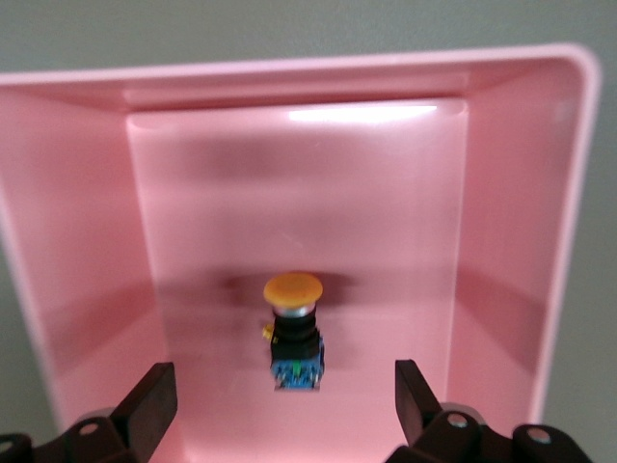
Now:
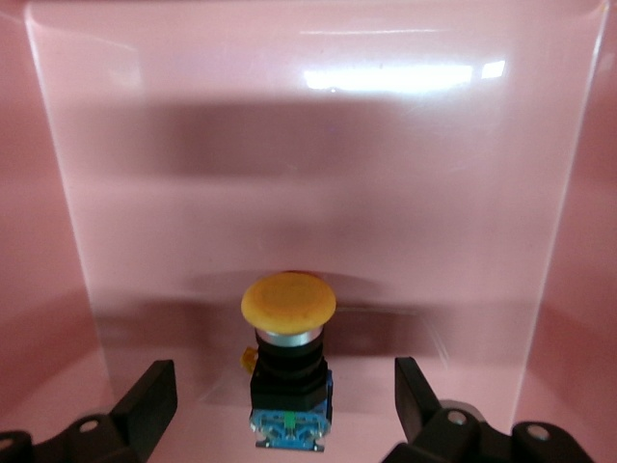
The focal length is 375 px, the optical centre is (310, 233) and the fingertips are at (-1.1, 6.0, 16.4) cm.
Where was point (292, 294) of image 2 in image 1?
[295, 280]
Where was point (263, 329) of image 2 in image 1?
[277, 306]
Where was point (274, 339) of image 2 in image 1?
[284, 313]
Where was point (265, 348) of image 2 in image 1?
[279, 320]
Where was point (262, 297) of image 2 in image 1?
[277, 286]
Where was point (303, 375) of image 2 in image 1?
[304, 337]
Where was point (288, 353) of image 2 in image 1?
[294, 322]
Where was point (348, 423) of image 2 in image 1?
[336, 369]
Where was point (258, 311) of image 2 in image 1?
[274, 294]
